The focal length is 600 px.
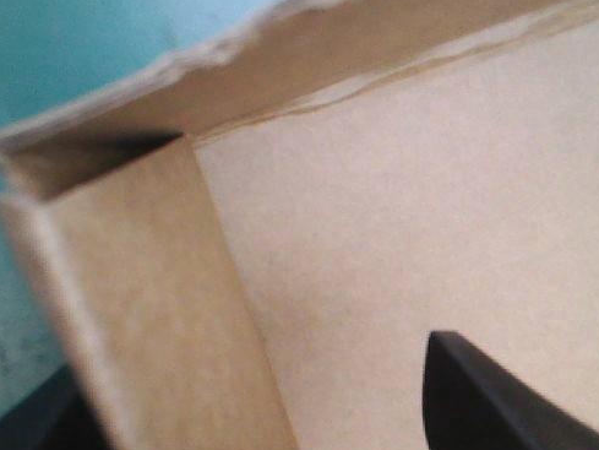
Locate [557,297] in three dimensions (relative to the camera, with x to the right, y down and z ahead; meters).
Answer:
(0.071, 0.020, 0.173)

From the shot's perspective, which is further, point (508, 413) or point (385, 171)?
point (385, 171)

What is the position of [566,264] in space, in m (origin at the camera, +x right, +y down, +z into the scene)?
(0.073, 0.011, 0.171)

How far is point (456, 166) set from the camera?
16.4 cm

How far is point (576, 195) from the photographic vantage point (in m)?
0.169

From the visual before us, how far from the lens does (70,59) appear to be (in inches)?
5.86

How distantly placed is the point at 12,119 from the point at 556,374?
16.2cm

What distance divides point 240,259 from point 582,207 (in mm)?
93

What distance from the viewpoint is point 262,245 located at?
0.161m

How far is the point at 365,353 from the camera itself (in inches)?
6.65

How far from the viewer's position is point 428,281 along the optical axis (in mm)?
168

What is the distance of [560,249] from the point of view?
17.1 centimetres

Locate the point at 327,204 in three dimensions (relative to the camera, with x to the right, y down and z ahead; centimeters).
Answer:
(0.7, -0.6, 16.1)

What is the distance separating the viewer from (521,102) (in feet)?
0.535

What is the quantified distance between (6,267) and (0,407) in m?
0.039

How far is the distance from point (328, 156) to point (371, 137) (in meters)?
0.012

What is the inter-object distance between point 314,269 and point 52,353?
0.242 ft

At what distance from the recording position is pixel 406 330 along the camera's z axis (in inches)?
6.66

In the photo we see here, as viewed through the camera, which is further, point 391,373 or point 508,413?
point 391,373

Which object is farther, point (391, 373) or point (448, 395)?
point (391, 373)

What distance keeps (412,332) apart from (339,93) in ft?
0.223
